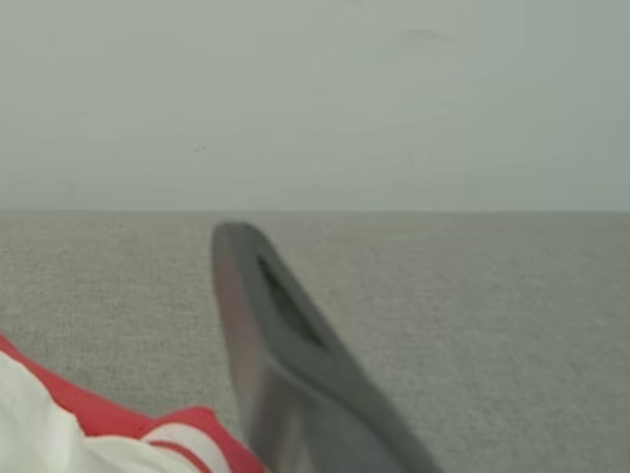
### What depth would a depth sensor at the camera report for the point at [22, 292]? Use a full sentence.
The depth of the point at [22, 292] is 36.6 centimetres.

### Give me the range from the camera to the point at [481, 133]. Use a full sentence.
The scene depth at the point at [481, 133] is 66.4 centimetres.

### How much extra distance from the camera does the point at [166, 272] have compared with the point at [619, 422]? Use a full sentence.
From the viewpoint, the point at [166, 272] is farther than the point at [619, 422] by approximately 6.0 centimetres.

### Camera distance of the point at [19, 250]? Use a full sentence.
The point at [19, 250] appears at a camera distance of 40.9 centimetres.

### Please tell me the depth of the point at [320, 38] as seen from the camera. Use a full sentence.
The scene depth at the point at [320, 38] is 61.0 centimetres.

